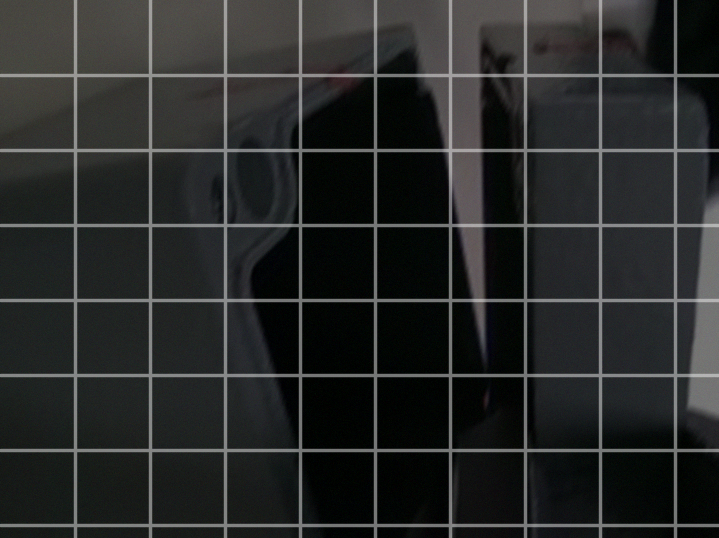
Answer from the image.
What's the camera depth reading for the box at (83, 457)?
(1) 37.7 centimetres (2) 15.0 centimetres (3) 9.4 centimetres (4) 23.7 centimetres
(3)

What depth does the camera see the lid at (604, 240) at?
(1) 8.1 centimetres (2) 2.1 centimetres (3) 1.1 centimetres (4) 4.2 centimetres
(1)

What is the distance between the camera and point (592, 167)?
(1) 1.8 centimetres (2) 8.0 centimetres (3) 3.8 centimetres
(2)

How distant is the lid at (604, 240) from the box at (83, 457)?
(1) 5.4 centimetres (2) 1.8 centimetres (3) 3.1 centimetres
(1)

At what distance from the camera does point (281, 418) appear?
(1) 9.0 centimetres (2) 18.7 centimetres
(1)

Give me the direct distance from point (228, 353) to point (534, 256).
2.9 centimetres.

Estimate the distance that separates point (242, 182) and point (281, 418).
2.2 centimetres.

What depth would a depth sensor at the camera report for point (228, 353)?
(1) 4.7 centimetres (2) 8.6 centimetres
(2)

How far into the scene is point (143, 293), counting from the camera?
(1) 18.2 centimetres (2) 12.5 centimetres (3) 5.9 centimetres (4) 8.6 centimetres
(4)

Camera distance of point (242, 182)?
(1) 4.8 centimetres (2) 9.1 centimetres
(2)

